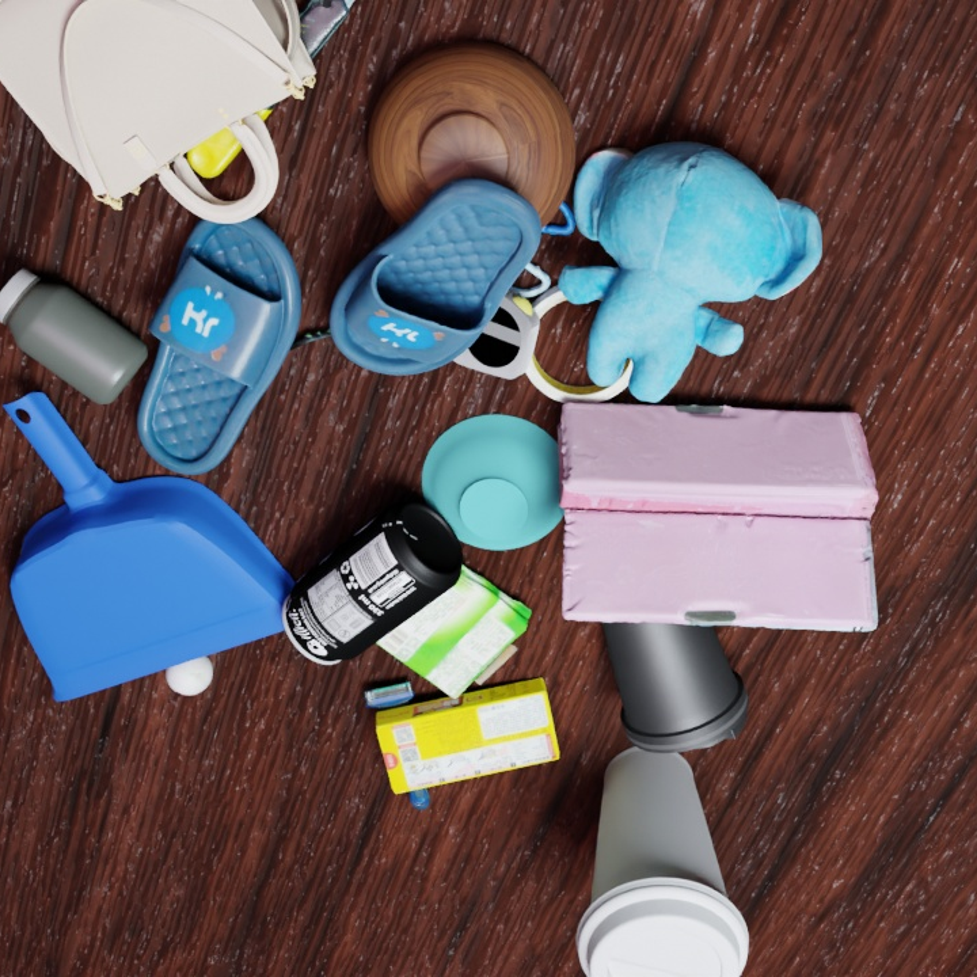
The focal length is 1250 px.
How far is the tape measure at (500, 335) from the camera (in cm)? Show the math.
Edges: (526, 299), (471, 369)
Actual size across the line of sight ≈ 6.7 cm
Size in the image = √((526 - 471)² + (369 - 299)²) = 89 px
Depth = focal length × actual size / size in the image = 1250 × 6.7 / 89 = 94.1 cm
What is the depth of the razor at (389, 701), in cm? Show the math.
Edges: (391, 682), (417, 809)
Actual size across the line of sight ≈ 11.8 cm
Size in the image = √((417 - 391)² + (809 - 682)²) = 130 px
Depth = focal length × actual size / size in the image = 1250 × 11.8 / 130 = 113.5 cm
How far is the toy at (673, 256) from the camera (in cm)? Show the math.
Edges: (560, 273), (812, 271)
Actual size across the line of sight ≈ 17.6 cm
Size in the image = √((812 - 560)² + (273 - 271)²) = 252 px
Depth = focal length × actual size / size in the image = 1250 × 17.6 / 252 = 87.3 cm
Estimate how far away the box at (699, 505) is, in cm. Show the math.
Edges: (560, 501), (877, 501)
Actual size across the line of sight ≈ 23.2 cm
Size in the image = 877 - 560 = 317 px
Depth = focal length × actual size / size in the image = 1250 × 23.2 / 317 = 91.5 cm
